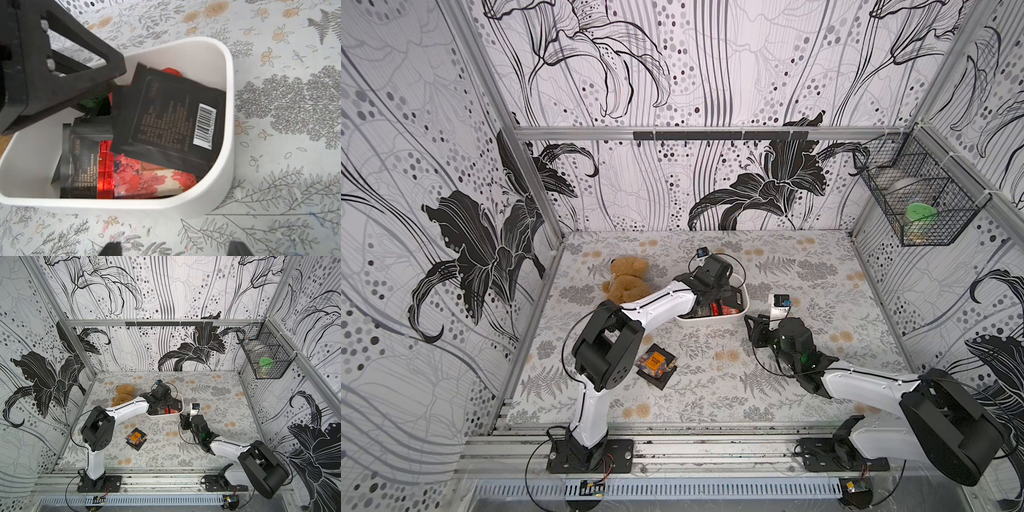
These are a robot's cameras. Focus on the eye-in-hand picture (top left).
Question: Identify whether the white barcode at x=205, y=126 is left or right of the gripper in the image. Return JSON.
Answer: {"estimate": "right"}

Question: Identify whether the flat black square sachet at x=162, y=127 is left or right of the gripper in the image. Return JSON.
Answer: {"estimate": "left"}

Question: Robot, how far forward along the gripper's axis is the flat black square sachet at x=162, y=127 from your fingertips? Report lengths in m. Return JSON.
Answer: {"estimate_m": 0.107}

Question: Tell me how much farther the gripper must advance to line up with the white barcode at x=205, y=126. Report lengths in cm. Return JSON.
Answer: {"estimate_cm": 11.0}

